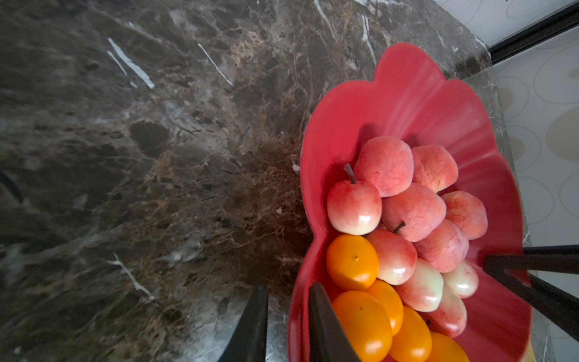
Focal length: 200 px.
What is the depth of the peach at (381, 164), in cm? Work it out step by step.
Actual span ~ 3.9 cm
Edge pixels: (358, 156), (412, 176)
Span in the image = sqrt((412 - 358)**2 + (176 - 156)**2) = 58 px
Distance from the camera = focal length * actual span / span in the image = 200 * 3.9 / 58 = 13.4 cm
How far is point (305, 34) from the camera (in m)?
0.16
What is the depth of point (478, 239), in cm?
19.8
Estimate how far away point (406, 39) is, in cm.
25.3
